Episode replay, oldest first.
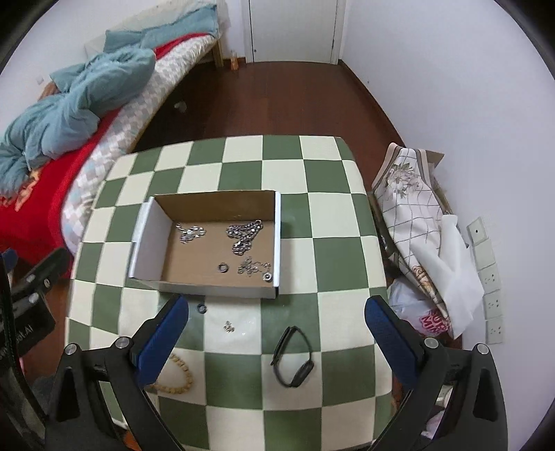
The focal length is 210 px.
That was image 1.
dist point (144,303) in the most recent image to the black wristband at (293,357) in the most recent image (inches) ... 9
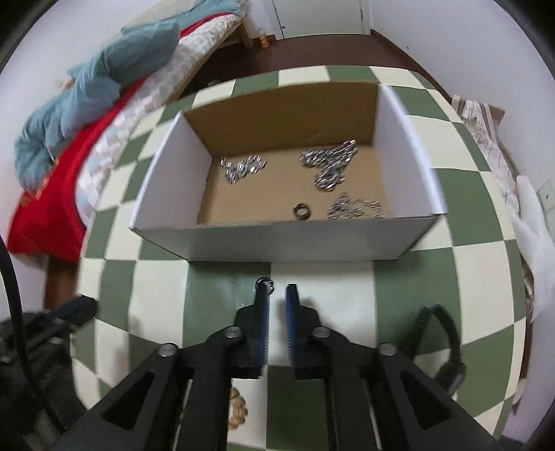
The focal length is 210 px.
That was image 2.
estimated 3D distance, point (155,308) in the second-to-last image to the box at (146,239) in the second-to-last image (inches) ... 4
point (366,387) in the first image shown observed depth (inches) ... 8
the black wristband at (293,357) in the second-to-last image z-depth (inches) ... 9
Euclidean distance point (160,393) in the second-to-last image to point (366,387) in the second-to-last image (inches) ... 11
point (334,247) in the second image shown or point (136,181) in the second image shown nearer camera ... point (334,247) in the second image shown
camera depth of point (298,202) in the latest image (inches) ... 7
